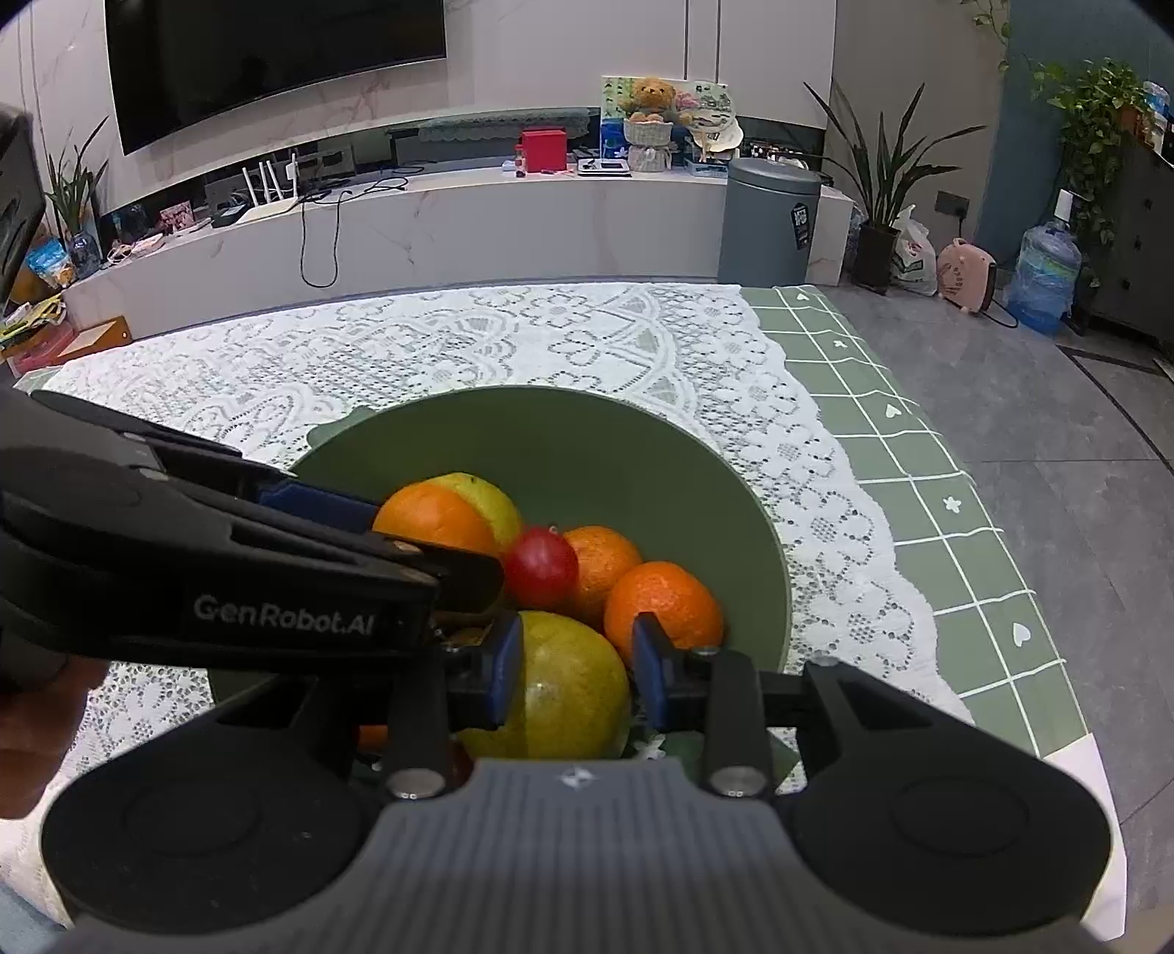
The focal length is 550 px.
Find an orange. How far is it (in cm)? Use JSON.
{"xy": [666, 591], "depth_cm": 19.4}
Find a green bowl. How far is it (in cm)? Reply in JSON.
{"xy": [577, 459], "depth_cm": 25.1}
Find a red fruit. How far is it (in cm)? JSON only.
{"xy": [540, 561], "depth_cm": 20.5}
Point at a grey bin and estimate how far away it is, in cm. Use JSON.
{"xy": [772, 200], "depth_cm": 115.8}
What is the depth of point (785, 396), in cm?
38.4
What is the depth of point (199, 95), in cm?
108.4
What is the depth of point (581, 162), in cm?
144.6
